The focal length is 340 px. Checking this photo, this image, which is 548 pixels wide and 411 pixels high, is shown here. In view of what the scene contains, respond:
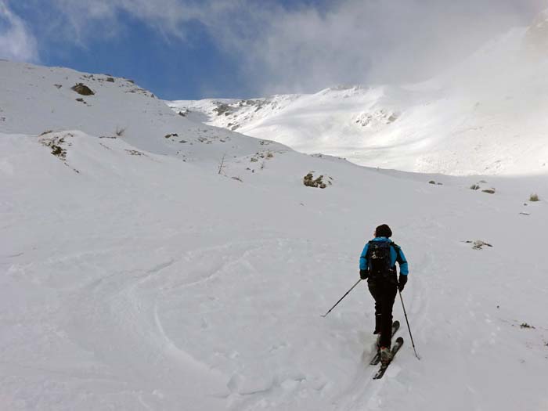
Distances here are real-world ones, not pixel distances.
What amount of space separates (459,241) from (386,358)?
8.88 metres

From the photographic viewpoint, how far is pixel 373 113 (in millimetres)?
62844

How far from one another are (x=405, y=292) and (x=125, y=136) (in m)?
22.4

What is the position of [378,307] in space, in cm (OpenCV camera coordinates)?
(161, 157, 526)

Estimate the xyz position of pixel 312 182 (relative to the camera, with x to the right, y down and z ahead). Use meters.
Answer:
(2.07, -1.21, 18.20)

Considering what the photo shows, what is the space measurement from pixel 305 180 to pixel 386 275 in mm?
13687

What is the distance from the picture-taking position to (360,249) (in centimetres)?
1027

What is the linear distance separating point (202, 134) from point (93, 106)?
29.0ft

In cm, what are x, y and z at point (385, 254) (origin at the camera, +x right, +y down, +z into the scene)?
(166, 72, 507)

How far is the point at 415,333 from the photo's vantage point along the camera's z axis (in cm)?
573

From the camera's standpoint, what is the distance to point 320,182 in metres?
18.2

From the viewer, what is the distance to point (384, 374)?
14.6ft

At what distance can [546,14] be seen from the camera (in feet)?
228

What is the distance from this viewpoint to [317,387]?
4.08 meters

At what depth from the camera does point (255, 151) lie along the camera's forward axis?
25797 mm

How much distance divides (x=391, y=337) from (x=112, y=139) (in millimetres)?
15255

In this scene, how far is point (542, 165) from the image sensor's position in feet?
81.5
